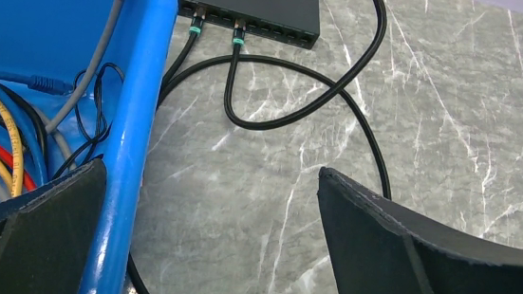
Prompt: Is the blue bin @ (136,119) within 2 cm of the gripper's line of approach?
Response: no

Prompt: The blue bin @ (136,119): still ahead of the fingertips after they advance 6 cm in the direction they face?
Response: no

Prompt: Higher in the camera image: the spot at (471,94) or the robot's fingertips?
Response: the spot at (471,94)

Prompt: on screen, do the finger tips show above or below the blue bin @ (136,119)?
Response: below

